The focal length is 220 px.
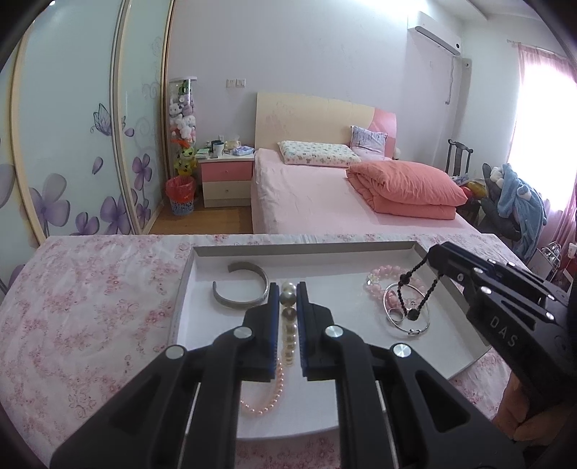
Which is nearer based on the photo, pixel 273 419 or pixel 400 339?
pixel 273 419

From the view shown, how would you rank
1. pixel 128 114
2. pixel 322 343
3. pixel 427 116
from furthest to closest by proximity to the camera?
pixel 427 116 → pixel 128 114 → pixel 322 343

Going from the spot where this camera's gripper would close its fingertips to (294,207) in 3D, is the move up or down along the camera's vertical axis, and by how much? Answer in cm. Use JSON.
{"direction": "up", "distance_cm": 17.3}

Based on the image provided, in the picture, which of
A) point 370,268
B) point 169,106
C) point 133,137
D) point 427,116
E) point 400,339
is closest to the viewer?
point 400,339

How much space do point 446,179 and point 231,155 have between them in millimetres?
1639

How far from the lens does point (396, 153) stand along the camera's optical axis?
7.038 ft

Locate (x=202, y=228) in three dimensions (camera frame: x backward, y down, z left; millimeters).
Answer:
(-1643, -56, 665)

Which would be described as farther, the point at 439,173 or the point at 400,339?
the point at 439,173

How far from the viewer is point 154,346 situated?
16.9 centimetres

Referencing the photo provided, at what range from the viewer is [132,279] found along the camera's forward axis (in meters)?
0.23

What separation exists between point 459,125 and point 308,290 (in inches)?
130.79

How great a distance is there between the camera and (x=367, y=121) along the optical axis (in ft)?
6.39

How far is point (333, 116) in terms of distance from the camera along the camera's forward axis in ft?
6.20

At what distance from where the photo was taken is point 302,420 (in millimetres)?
131

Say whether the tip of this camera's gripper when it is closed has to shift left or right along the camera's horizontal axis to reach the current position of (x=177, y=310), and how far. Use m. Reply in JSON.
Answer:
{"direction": "left", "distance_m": 0.102}

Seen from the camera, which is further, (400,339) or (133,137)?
(133,137)

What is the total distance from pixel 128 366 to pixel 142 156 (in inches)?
67.04

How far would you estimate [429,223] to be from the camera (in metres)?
1.12

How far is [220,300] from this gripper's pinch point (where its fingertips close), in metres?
0.12

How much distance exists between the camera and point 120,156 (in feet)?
3.34

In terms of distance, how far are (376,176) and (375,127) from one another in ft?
4.09

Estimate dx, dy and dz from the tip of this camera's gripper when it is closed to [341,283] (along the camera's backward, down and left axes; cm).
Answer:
(-13.8, 2.5, -6.8)

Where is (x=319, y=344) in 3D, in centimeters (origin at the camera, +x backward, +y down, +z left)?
(-7.3, 4.0, -1.2)

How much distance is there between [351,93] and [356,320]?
228.9 cm

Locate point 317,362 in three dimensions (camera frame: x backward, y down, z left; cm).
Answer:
(-6.5, 4.3, -1.0)

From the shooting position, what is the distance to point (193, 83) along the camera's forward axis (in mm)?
1472

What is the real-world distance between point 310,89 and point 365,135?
0.70 metres
